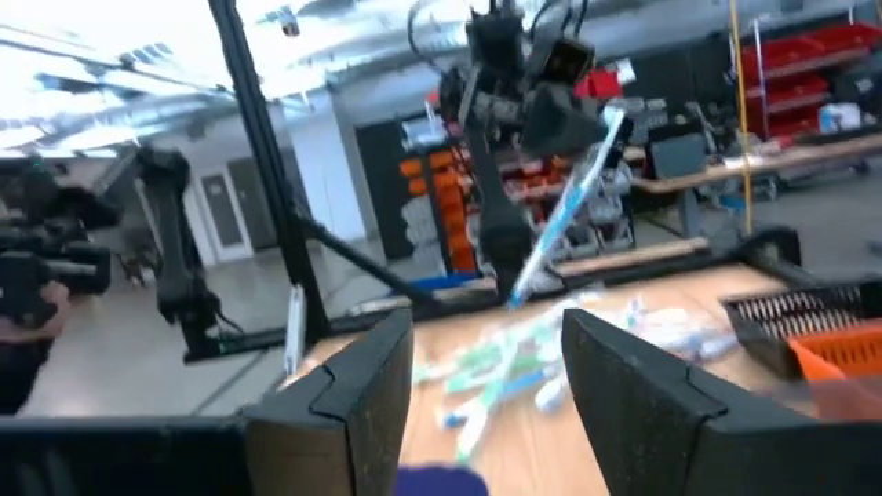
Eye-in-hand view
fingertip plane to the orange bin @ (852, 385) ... 13 cm
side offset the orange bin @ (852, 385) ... 24 cm right
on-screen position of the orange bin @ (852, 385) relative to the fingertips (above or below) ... below
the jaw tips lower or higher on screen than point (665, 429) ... higher
